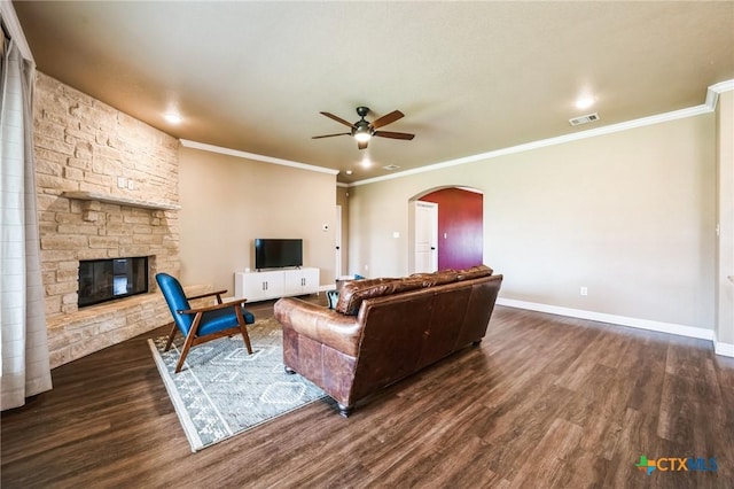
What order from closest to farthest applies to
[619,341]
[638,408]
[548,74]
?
[638,408], [548,74], [619,341]

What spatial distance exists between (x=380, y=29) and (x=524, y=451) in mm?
2989

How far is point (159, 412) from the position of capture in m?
2.03

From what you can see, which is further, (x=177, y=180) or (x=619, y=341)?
(x=177, y=180)

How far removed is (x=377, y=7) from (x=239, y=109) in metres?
2.27

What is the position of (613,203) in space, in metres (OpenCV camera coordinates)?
(3.48, -0.58, 4.09)

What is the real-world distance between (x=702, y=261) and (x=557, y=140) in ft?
7.74

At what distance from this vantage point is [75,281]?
3078mm

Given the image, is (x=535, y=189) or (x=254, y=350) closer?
(x=254, y=350)

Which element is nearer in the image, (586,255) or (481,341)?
(481,341)

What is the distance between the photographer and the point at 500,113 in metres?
3.62

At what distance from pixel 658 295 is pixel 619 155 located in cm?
194

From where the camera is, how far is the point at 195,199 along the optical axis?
15.7 feet

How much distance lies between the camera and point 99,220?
10.9 feet

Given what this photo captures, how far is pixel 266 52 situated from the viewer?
2.46 m

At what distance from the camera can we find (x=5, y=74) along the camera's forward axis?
202 cm

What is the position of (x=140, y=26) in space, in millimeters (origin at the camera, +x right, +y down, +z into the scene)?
(-1690, -1621, 2156)

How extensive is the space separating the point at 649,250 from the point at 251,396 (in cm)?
502

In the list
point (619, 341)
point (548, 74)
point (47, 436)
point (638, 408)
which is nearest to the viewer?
point (47, 436)

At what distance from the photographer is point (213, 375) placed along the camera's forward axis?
100 inches

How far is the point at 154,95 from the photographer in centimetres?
321

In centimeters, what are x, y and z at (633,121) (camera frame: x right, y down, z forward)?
(356, -164, 386)

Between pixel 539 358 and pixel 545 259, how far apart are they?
2334 mm
